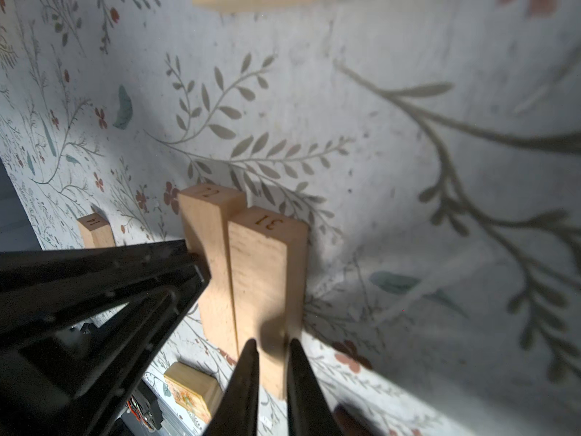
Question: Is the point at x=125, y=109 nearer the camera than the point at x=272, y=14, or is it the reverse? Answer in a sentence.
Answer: In this photo, of the point at x=125, y=109 and the point at x=272, y=14, the one closer to the camera is the point at x=272, y=14.

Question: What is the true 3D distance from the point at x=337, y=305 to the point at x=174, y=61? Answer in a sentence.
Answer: Measured in 3D, the distance from the point at x=337, y=305 to the point at x=174, y=61 is 104 mm.

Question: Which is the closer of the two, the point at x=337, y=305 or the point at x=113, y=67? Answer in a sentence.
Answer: Between the point at x=337, y=305 and the point at x=113, y=67, the one more in the foreground is the point at x=337, y=305.

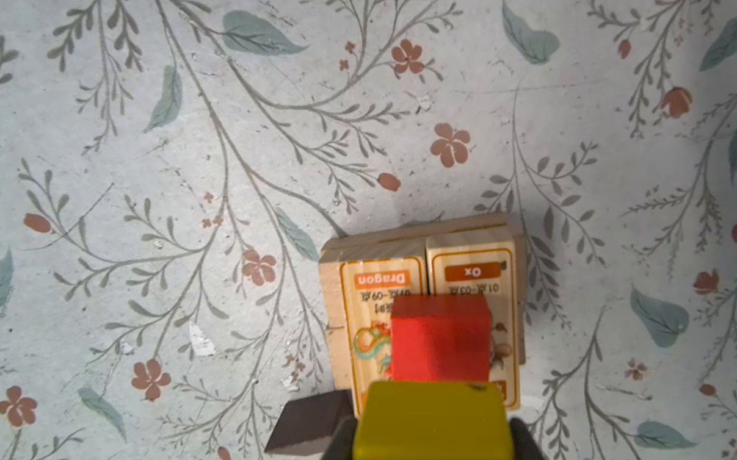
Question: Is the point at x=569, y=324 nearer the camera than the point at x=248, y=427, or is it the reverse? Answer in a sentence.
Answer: In this photo, of the point at x=569, y=324 and the point at x=248, y=427, the one closer to the camera is the point at x=569, y=324.

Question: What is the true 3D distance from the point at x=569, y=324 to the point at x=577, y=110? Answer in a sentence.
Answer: Measured in 3D, the distance from the point at x=569, y=324 to the point at x=577, y=110 is 90 mm.

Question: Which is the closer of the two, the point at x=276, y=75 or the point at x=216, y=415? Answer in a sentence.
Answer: Between the point at x=276, y=75 and the point at x=216, y=415, the one more in the foreground is the point at x=276, y=75.

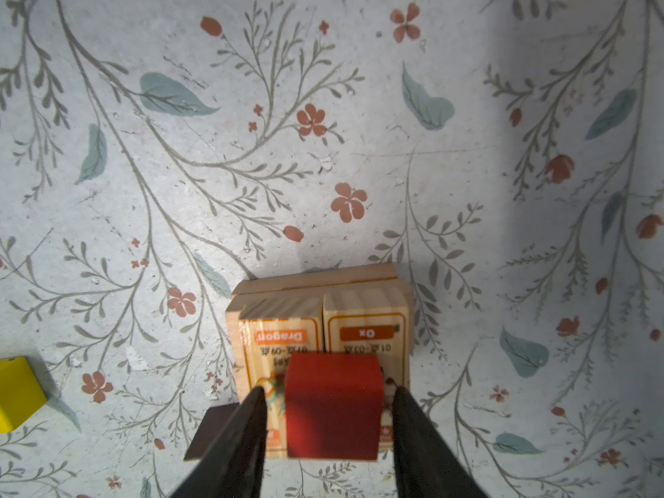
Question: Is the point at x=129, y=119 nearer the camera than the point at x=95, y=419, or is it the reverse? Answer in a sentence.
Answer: In this photo, of the point at x=129, y=119 and the point at x=95, y=419, the one closer to the camera is the point at x=129, y=119.

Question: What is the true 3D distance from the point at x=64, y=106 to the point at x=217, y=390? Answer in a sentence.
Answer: Measured in 3D, the distance from the point at x=64, y=106 to the point at x=217, y=390 is 145 mm.

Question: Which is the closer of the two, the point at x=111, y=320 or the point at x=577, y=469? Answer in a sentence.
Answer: Between the point at x=111, y=320 and the point at x=577, y=469, the one more in the foreground is the point at x=111, y=320.

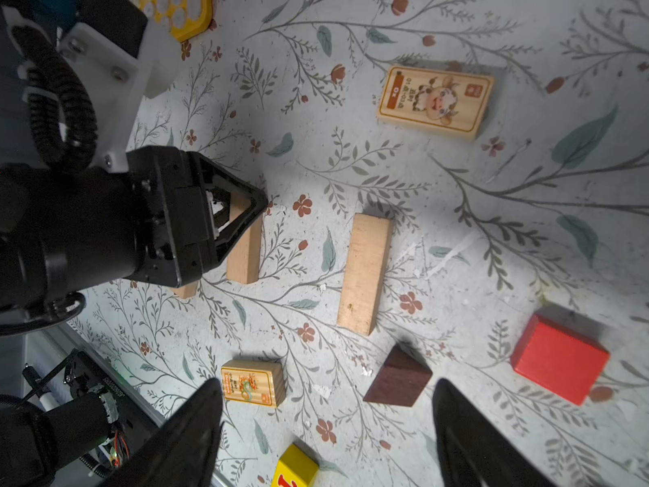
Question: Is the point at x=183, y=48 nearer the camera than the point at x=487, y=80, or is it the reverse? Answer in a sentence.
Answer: In this photo, of the point at x=183, y=48 and the point at x=487, y=80, the one closer to the camera is the point at x=487, y=80.

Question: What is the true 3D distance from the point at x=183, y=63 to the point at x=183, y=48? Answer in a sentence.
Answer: Measured in 3D, the distance from the point at x=183, y=63 to the point at x=183, y=48 is 13 mm.

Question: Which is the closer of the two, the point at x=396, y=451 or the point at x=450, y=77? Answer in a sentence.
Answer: Between the point at x=396, y=451 and the point at x=450, y=77, the one more in the foreground is the point at x=450, y=77.

